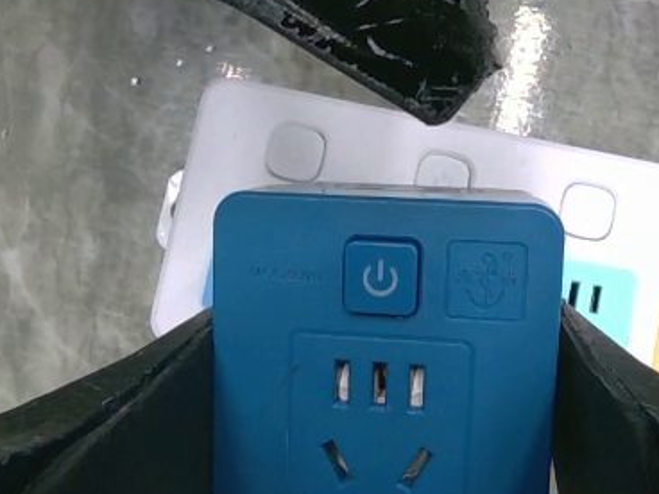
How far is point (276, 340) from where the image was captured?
0.120 m

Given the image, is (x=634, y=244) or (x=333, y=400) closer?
(x=333, y=400)

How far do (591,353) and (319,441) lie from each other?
0.155ft

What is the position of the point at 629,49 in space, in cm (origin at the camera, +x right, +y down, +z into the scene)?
(10.0, -6.7, 22.5)

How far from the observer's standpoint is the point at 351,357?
0.118m

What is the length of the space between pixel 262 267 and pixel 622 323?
11.5cm

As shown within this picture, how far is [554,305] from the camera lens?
0.111 meters

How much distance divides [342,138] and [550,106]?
7.6 centimetres

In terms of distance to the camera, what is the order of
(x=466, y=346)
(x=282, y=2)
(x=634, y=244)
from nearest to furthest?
(x=282, y=2), (x=466, y=346), (x=634, y=244)

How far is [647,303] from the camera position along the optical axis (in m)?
0.187

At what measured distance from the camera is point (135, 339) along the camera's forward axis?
0.232 meters

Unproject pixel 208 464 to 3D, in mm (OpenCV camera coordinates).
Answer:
(-21, 38, 127)

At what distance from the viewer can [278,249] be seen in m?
0.119

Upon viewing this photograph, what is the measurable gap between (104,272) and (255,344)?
128 millimetres

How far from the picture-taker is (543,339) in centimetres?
11.2

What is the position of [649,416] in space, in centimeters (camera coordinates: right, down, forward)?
(3.9, 2.1, 8.2)

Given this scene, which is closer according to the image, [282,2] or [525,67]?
[282,2]

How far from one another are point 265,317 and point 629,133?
0.519 feet

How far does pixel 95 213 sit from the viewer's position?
0.236 meters

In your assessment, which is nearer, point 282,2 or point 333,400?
point 282,2

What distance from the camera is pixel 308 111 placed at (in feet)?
0.660

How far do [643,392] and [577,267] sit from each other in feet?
0.345

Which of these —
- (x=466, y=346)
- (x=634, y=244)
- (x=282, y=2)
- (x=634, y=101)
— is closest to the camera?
(x=282, y=2)
